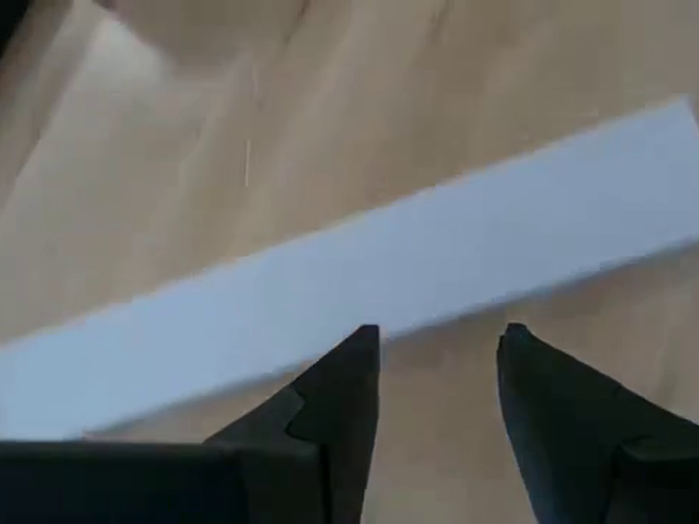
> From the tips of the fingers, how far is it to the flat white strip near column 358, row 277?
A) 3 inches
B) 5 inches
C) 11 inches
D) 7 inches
A
